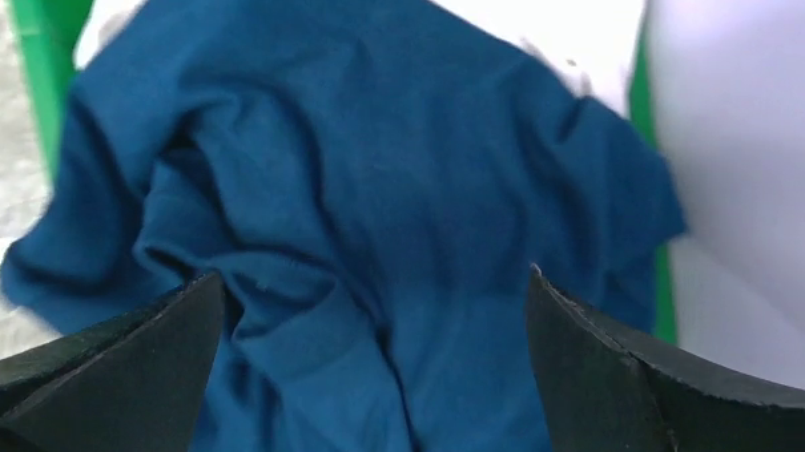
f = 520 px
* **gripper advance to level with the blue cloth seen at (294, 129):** 0.062m.
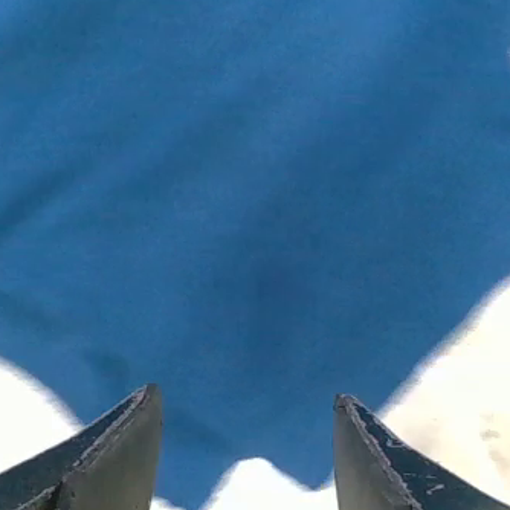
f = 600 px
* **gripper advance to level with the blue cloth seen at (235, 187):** 0.109m.
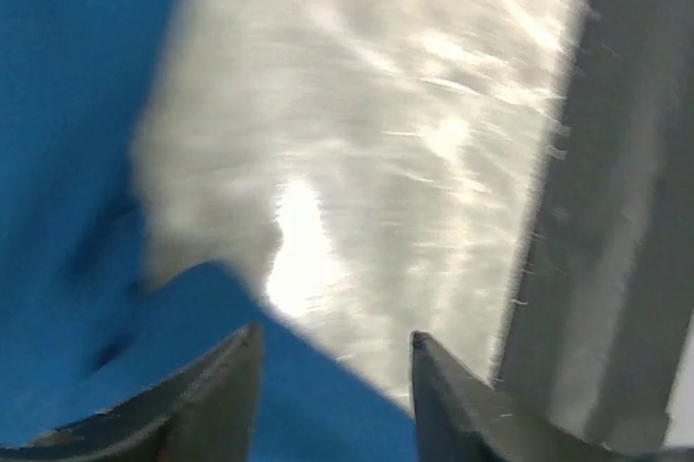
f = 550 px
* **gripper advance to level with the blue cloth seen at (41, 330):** 0.031m.
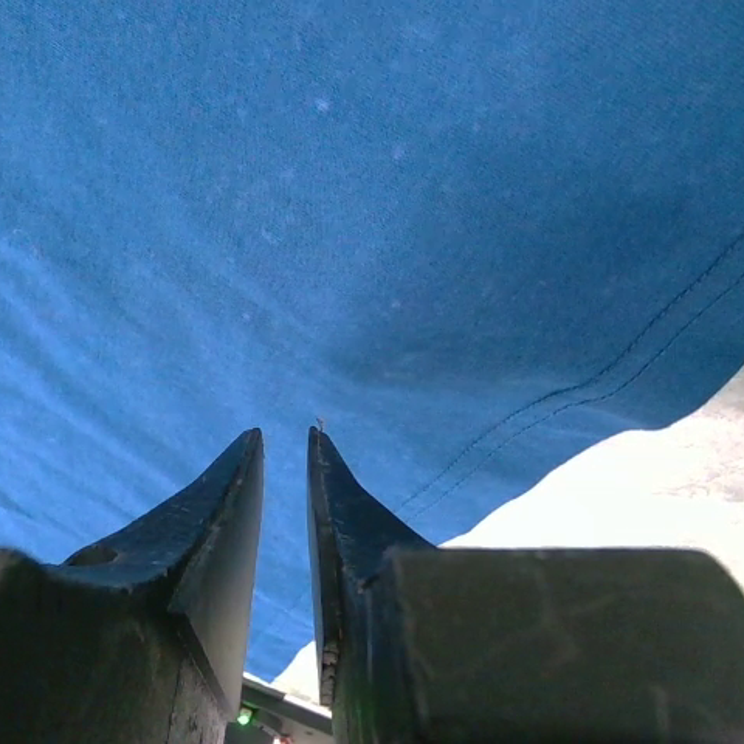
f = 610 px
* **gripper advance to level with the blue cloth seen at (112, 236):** 0.048m.
